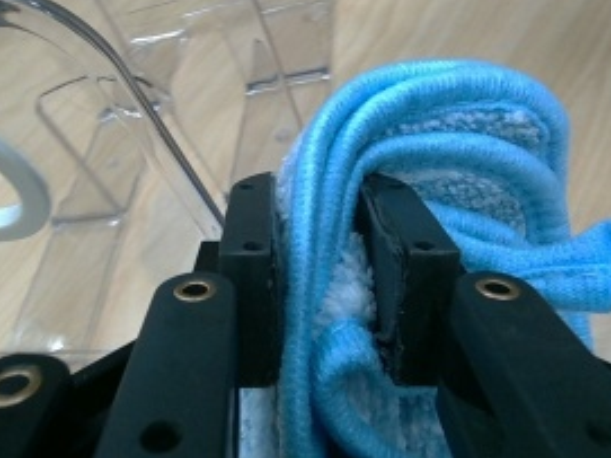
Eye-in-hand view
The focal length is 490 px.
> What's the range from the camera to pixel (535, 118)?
About 96 mm.
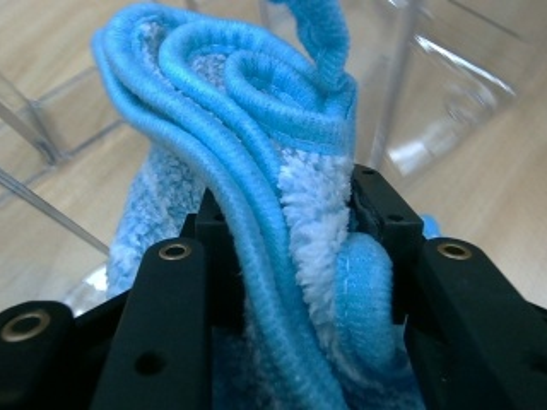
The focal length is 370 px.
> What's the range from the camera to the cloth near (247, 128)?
About 86 mm.
